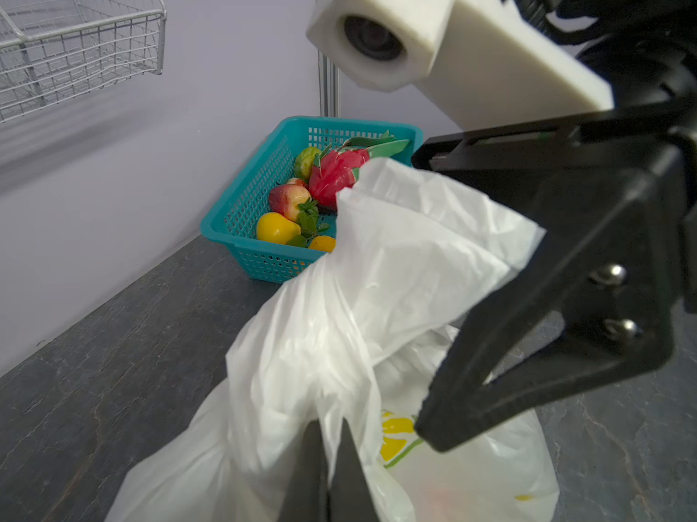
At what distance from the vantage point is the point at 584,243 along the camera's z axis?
79mm

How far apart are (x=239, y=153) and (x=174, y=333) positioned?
1.126 feet

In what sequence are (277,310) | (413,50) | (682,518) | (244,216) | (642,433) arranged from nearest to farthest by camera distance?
(413,50), (277,310), (682,518), (642,433), (244,216)

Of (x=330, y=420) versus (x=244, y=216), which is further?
(x=244, y=216)

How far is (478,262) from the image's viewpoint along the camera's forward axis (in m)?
0.084

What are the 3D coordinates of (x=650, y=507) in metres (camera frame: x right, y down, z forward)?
(0.264, 0.205, 0.299)

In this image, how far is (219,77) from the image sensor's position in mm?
494

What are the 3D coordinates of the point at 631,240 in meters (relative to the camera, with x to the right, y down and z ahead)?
(0.067, -0.005, 0.081)

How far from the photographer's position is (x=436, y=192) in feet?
0.299

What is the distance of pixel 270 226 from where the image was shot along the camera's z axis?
1.501 ft

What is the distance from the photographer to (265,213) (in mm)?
514

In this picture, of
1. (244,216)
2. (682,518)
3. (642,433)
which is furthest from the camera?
(244,216)

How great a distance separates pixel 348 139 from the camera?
59.9 centimetres

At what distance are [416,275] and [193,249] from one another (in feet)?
1.618

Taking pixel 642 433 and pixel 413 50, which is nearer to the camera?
pixel 413 50

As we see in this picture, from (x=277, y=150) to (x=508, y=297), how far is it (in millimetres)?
533

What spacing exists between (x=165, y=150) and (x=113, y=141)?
0.073 meters

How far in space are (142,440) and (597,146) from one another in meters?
0.413

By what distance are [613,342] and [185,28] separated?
556mm

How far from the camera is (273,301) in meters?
0.110

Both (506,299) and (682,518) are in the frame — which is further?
(682,518)

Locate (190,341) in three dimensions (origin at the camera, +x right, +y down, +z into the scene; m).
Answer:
(-0.206, 0.097, 0.386)

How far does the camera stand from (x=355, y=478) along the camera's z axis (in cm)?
7.1
